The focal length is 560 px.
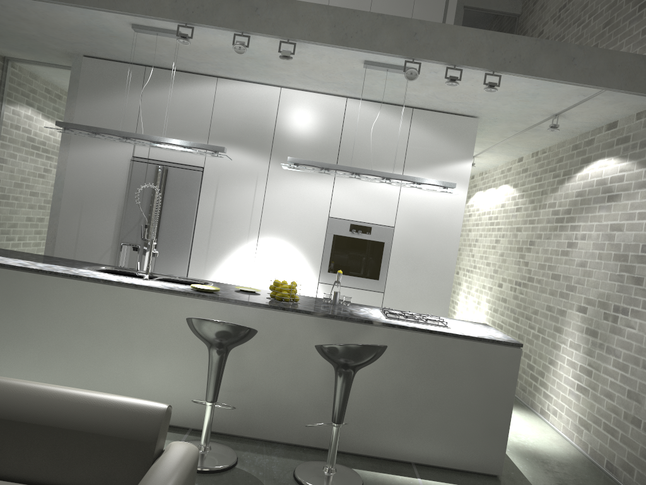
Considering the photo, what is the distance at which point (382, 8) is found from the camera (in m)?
7.96

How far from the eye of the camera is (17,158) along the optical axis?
651 cm

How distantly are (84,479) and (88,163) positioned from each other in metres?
4.31

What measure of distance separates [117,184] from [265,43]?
7.75ft

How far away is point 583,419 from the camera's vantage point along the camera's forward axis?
16.3 ft

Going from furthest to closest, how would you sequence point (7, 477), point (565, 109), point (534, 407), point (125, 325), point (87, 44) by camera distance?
1. point (534, 407)
2. point (87, 44)
3. point (565, 109)
4. point (125, 325)
5. point (7, 477)

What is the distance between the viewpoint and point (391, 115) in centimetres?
586

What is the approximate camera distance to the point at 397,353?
13.1ft

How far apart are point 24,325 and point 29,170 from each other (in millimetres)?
3173

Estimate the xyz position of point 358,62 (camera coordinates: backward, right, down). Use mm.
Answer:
(-4684, 293, -1508)

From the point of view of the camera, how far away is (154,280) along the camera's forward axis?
431 cm

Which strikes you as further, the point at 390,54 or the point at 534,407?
the point at 534,407

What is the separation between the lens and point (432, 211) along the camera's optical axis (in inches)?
231

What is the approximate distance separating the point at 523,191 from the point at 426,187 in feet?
11.1

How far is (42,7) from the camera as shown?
455cm

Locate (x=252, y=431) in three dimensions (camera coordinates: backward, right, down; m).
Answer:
(-4.01, -0.50, 1.35)

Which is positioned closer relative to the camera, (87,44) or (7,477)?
(7,477)

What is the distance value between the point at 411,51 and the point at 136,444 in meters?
3.43

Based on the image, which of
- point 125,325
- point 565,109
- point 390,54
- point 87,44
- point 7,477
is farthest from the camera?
point 87,44

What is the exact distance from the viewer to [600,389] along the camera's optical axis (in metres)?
4.76

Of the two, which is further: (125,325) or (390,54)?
(390,54)

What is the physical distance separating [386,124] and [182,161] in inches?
85.5

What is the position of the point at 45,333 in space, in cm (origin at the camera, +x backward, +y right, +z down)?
(-399, -198, 65)
